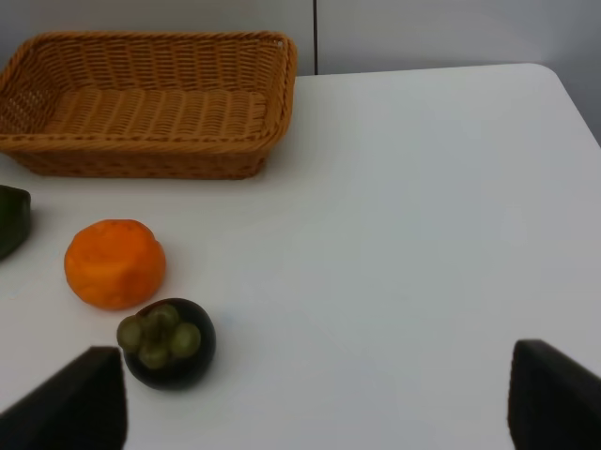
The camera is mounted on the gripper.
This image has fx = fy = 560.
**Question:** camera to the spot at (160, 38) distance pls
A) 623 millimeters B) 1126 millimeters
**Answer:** A) 623 millimeters

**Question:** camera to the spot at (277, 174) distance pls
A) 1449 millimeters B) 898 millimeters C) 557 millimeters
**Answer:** C) 557 millimeters

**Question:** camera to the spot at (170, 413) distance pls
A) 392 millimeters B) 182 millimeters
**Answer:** A) 392 millimeters

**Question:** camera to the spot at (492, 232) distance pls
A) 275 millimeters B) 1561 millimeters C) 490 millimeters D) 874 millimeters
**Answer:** C) 490 millimeters

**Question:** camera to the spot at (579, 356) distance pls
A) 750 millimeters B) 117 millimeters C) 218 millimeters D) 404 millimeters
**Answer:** D) 404 millimeters

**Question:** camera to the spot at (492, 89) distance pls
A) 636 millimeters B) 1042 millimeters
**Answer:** A) 636 millimeters

